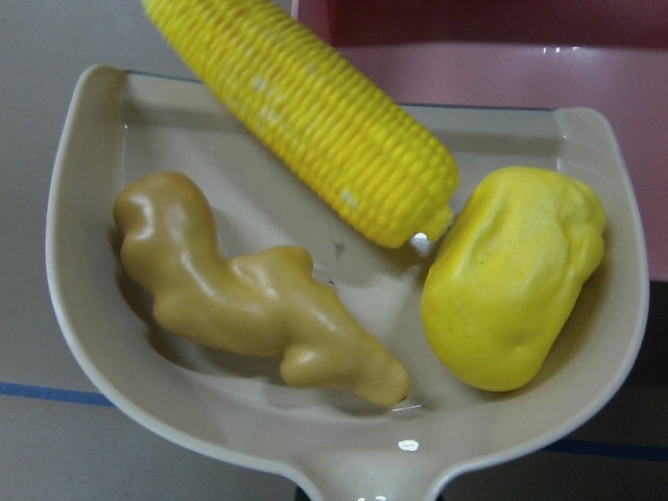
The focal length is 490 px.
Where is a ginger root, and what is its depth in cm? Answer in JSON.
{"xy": [240, 302], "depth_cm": 18.4}
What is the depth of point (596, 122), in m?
0.231
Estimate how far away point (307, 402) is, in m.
0.203
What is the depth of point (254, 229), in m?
0.230
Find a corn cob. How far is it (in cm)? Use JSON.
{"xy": [313, 115], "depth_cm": 20.4}
